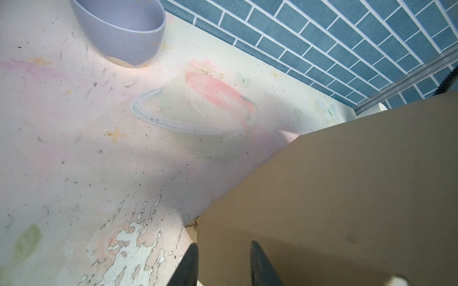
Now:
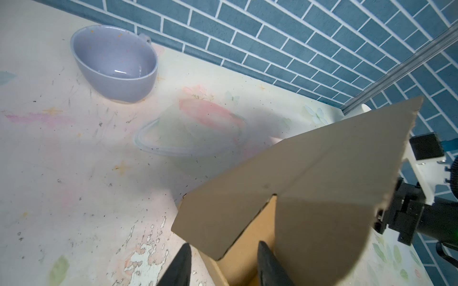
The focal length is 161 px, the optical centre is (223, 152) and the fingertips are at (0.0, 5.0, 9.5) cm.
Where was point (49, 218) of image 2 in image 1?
[22, 180]
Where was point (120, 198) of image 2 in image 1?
[111, 168]
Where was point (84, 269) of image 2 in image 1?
[59, 242]
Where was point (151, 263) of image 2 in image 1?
[140, 245]
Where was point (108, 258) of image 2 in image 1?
[90, 233]
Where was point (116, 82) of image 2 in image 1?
[115, 32]
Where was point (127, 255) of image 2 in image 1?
[113, 232]
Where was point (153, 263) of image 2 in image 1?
[142, 245]
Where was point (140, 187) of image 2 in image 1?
[134, 159]
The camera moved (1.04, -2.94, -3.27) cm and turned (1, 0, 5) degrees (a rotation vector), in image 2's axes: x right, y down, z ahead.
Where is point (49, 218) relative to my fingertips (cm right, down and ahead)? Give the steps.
Same point in image 1: (22, 180)
Lens distortion: small
With the camera's turn undone = (22, 180) rotated by (-1, 0, -5) degrees = (25, 200)
Parallax in x = 25 − 49 = -24 px
Pixels from centre = 25 − 223 = -198 px
Depth = (focal length × move right − pixels from centre × move ahead) ÷ parallax = (161 × 1.04 − (-198) × (-3.27)) ÷ (-24) = (167.44 − 647.46) ÷ (-24) = -480.02 ÷ (-24) = 20.0 cm
Right of the camera ≈ -21.8 cm
Down from the camera ≈ 7.6 cm
Offset = (right, down, depth) − fingertips = (-21.8, 7.6, 20.0) − (0.0, 5.0, 9.5) = (-21.8, 2.6, 10.5) cm
Between the fingers? no
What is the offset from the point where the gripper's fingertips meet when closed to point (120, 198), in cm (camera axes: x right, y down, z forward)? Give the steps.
Same point in image 1: (111, 168)
Lens distortion: small, but non-square pixels can throw off triangulation
Estimated depth ≈ 24.3 cm
Right of the camera ≈ -15.5 cm
Down from the camera ≈ 6.4 cm
Offset = (right, down, depth) − fingertips = (-15.5, 6.4, 24.3) − (0.0, 5.0, 9.5) = (-15.5, 1.4, 14.8) cm
Between the fingers? no
